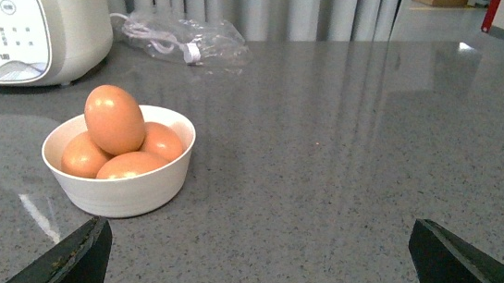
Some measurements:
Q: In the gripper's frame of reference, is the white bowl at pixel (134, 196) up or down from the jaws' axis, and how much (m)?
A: It's 0.090 metres down in the gripper's frame.
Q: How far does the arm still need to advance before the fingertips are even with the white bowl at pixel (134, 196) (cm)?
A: 13.0 centimetres in the pointing direction.
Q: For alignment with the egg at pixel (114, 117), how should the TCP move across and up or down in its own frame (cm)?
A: It's 8.9 centimetres left and 4.7 centimetres down.
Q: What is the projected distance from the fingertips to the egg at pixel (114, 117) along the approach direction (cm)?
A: Approximately 16.7 centimetres.
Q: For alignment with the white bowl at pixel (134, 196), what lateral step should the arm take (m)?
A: Just about 0.071 metres left.
